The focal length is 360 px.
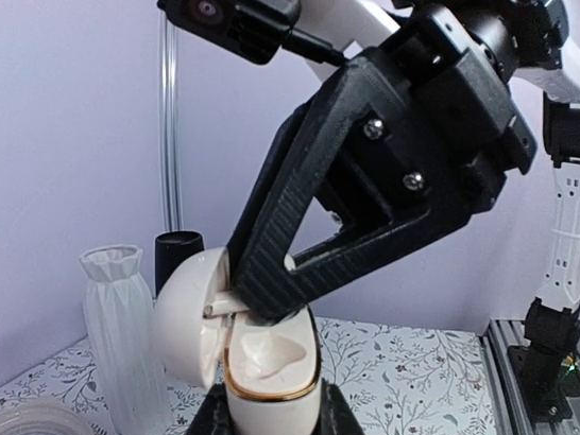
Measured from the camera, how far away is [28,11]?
0.415 metres

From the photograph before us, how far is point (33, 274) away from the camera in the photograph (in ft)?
1.606

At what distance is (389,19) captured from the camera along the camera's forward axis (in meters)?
0.120

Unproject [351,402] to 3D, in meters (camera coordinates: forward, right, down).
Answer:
(0.457, 0.087, 0.258)

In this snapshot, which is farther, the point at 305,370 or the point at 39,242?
the point at 39,242

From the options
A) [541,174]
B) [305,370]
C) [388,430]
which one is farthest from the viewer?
[541,174]

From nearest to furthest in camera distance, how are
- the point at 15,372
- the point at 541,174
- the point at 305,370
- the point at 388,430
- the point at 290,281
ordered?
the point at 305,370 → the point at 290,281 → the point at 388,430 → the point at 15,372 → the point at 541,174

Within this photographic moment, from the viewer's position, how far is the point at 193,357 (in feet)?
0.246

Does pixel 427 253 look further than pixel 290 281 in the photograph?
Yes

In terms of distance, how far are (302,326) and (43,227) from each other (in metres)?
0.588

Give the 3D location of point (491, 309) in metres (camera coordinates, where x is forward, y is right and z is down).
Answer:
(0.665, 0.423, 0.191)

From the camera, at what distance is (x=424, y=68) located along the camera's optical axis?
0.107m

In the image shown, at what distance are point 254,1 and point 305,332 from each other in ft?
0.353

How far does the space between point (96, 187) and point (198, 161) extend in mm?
256

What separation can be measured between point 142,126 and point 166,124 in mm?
69

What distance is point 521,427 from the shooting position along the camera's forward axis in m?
0.359

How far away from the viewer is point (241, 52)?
0.431 feet

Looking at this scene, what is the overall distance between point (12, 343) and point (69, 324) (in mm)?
129

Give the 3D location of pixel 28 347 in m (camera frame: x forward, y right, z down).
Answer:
(0.471, -0.437, 0.221)

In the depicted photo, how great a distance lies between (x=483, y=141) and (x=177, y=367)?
109mm

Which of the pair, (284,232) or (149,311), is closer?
(284,232)

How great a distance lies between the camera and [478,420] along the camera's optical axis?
390mm

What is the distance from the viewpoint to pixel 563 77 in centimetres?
22.7
